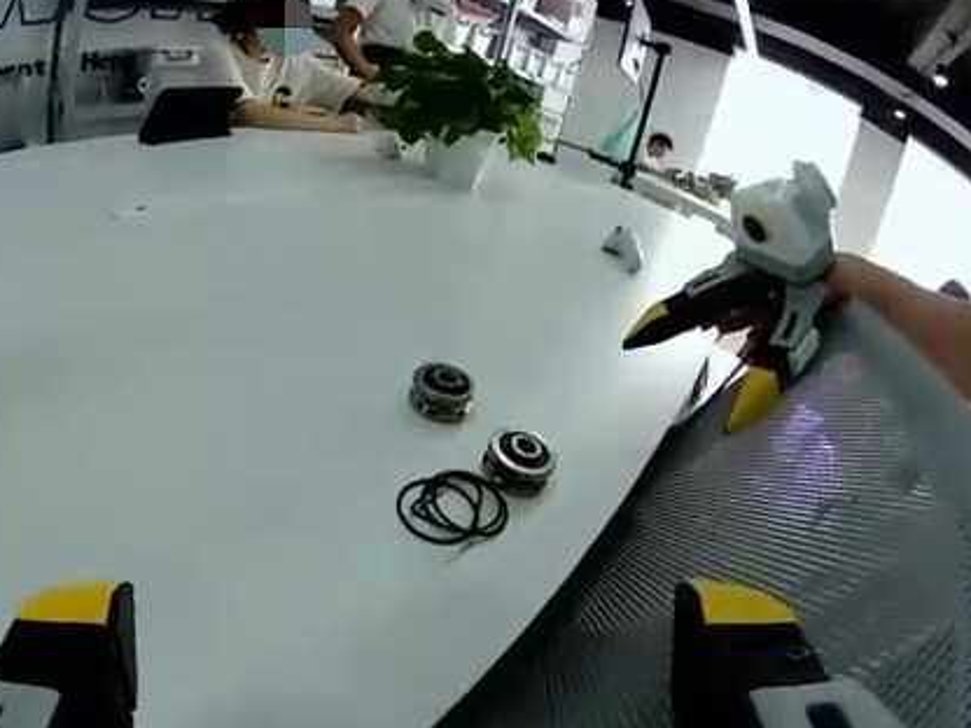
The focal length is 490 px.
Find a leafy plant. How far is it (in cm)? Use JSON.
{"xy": [456, 99], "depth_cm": 84.6}
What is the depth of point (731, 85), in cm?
412.6
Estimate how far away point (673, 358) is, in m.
0.49
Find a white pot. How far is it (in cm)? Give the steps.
Location: (456, 164)
Opposite edges: (425, 159), (489, 159)
Apparent span = 489 - 425 = 64 px
Real span ~ 13.0 cm
Depth = focal length * real span / apparent span = 490 * 13.0 / 64 = 99.5 cm
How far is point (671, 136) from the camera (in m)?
4.77
